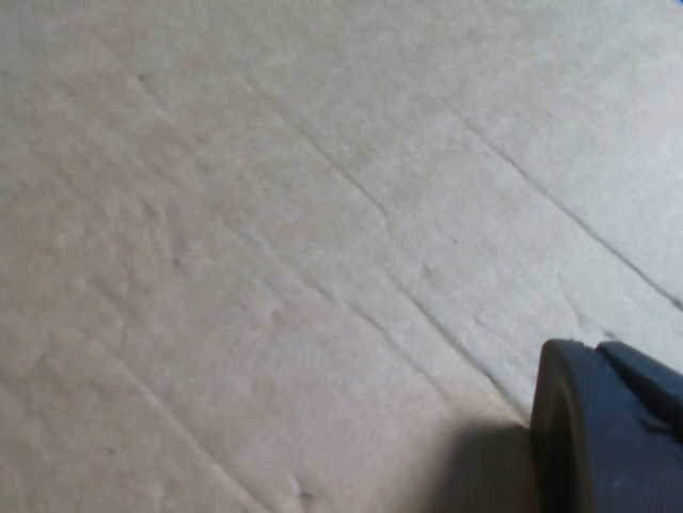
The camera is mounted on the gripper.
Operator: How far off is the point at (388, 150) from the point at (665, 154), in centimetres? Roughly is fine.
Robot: 11 centimetres
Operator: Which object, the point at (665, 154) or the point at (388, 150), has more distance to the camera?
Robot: the point at (665, 154)
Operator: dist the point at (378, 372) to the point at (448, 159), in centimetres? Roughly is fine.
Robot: 8 centimetres
